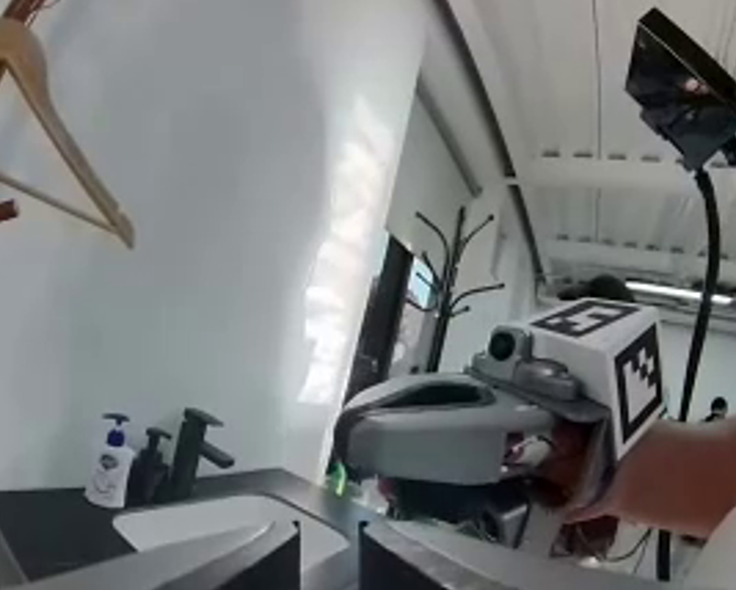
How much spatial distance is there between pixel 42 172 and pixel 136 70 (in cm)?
26.5

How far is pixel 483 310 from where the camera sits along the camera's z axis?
11.062 feet

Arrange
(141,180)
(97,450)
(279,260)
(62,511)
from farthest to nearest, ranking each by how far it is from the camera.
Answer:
1. (279,260)
2. (141,180)
3. (97,450)
4. (62,511)

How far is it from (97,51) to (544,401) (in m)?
0.84

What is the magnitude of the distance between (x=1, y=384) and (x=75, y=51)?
57.1cm

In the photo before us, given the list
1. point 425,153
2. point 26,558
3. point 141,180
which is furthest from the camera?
point 425,153

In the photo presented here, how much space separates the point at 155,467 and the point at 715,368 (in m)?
5.08

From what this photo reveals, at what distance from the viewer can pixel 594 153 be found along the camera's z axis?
2799 mm

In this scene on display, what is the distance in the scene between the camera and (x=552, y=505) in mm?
207

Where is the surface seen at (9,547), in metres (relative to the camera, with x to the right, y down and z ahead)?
(-0.481, 0.338, 0.387)

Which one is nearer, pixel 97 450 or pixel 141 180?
pixel 97 450

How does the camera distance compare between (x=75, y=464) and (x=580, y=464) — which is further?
(x=75, y=464)

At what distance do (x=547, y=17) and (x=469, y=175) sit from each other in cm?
123.0

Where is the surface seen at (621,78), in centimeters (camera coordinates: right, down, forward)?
(141.4, -121.0, 203.0)

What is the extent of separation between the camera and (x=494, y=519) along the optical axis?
0.704ft

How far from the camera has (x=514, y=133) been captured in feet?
8.42

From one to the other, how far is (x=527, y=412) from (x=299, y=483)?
1.03 m

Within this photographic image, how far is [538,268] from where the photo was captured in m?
4.77

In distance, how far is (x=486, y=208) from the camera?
3.15 metres

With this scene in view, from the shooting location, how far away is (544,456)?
0.20 m

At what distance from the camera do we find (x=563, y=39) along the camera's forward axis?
190.8 centimetres

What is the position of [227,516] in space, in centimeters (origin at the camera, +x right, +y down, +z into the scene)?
(-28.2, 45.2, 74.8)

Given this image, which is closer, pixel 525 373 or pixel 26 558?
pixel 525 373
